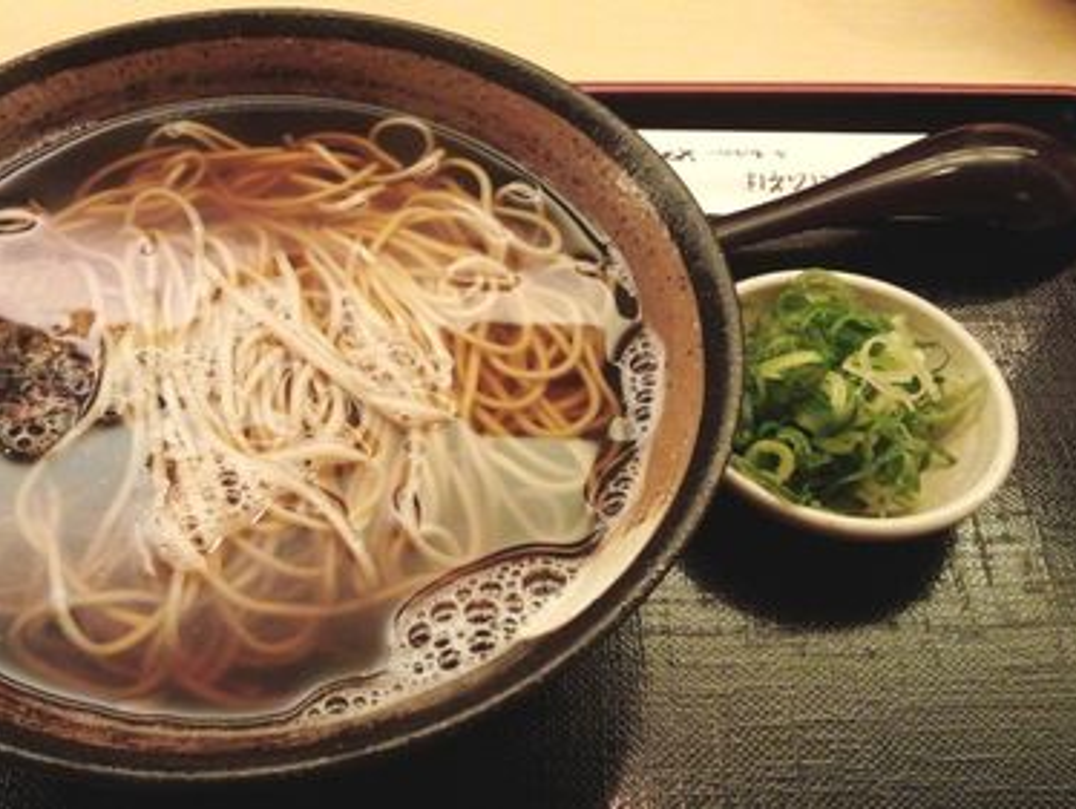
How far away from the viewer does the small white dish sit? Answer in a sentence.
In this image, the depth of the small white dish is roughly 406 mm.
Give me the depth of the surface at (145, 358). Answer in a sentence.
The surface at (145, 358) appears at a camera distance of 405 mm.
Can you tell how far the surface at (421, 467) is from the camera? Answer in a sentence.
The camera sees the surface at (421, 467) at a depth of 386 mm.
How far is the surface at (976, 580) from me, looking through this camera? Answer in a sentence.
Relative to the camera, the surface at (976, 580) sits at a depth of 395 mm.
